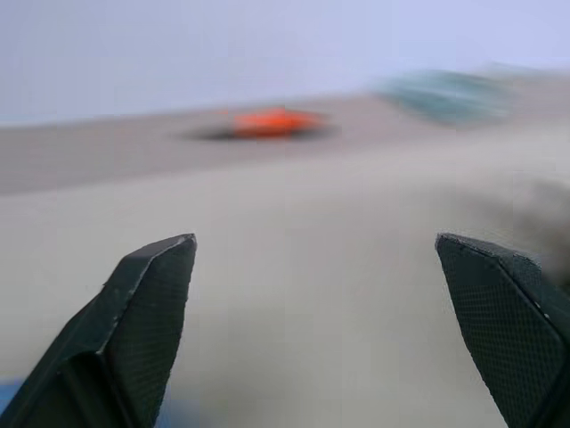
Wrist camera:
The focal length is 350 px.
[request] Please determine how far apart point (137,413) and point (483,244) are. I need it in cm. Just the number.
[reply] 8.3
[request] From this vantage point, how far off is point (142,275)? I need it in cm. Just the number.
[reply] 6.8
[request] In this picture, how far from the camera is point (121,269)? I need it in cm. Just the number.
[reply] 7.1
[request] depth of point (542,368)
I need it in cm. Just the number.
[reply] 6.0
